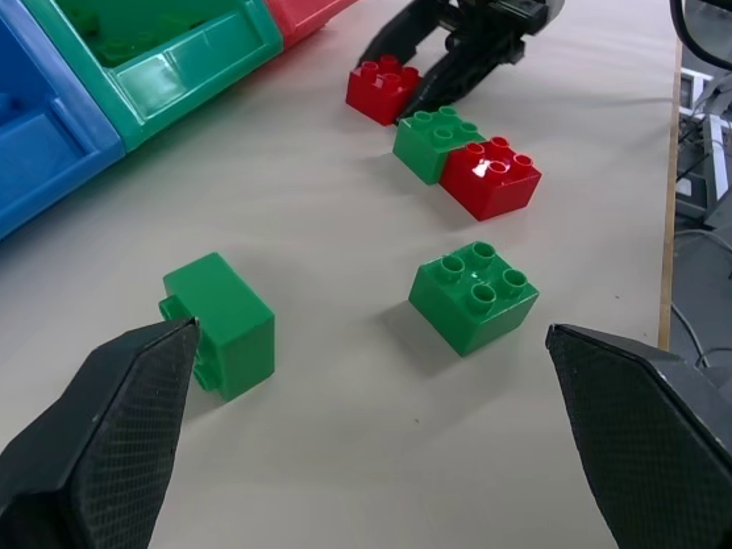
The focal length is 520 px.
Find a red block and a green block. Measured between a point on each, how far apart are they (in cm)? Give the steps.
Red block: pixel (491, 179), depth ≈ 22.9 cm
Green block: pixel (468, 291), depth ≈ 17.9 cm
Offset across the image ≈ 5.6 cm
Depth offset = 22.9 − 17.9 = 5.0 cm
Total distance = √(offset across the image² + depth offset²) = √(5.6² + 5.0²) = 7.5 cm
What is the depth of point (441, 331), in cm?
18.9
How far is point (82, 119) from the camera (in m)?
0.187
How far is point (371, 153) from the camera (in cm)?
26.3
